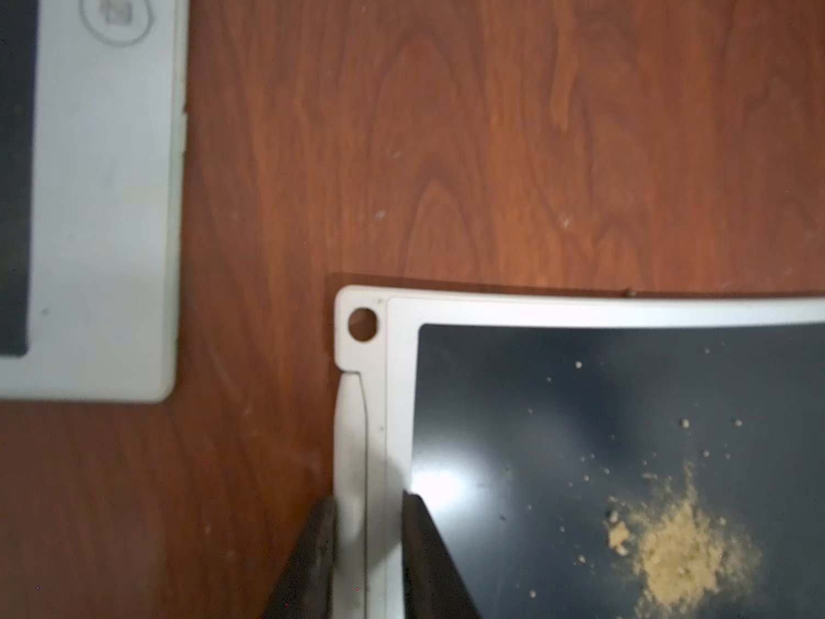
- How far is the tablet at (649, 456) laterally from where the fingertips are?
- Right 9.0 cm.
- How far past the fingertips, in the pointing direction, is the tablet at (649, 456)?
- Around 2.3 cm.
